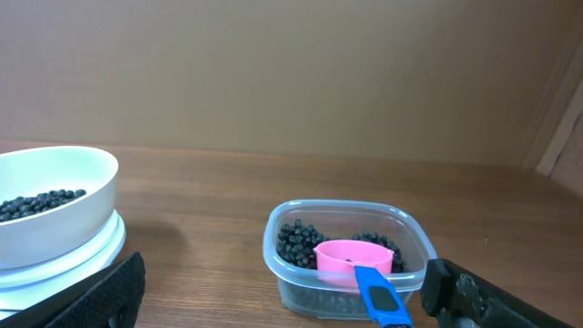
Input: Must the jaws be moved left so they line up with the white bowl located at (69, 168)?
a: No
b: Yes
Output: b: Yes
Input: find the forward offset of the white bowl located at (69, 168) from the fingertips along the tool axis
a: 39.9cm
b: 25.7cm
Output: b: 25.7cm
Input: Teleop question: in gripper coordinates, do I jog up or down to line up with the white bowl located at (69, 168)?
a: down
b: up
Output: a: down
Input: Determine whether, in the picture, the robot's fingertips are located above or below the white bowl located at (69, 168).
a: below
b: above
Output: a: below
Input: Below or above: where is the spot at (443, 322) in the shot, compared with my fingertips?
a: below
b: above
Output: a: below
